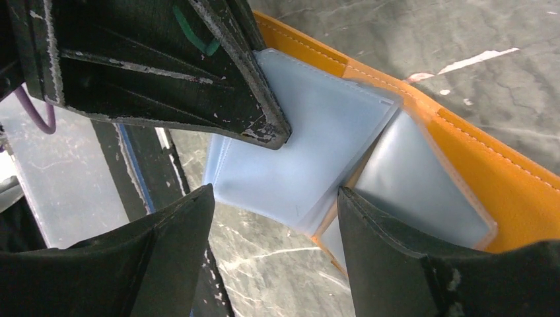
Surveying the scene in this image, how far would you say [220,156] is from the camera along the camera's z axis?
14.4 centimetres

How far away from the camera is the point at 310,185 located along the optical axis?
0.14 metres

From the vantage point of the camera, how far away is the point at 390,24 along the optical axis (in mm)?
119

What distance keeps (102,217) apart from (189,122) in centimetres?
32.8

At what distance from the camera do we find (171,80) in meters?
0.10

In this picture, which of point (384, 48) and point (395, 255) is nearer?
point (395, 255)

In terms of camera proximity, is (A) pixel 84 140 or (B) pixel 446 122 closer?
(B) pixel 446 122

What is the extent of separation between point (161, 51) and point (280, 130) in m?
0.05

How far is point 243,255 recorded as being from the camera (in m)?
0.22

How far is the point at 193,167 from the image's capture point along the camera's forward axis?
0.23m

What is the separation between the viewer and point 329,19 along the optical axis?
0.438 feet

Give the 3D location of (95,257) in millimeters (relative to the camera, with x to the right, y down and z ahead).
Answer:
(-39, 20, 58)

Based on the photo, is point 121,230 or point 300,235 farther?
point 300,235

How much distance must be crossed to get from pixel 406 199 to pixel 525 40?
70 millimetres

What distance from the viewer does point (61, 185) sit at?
1.391ft

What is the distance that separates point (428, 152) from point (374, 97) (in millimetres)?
31

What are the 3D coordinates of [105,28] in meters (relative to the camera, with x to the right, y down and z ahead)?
(-0.055, -0.040, 0.087)
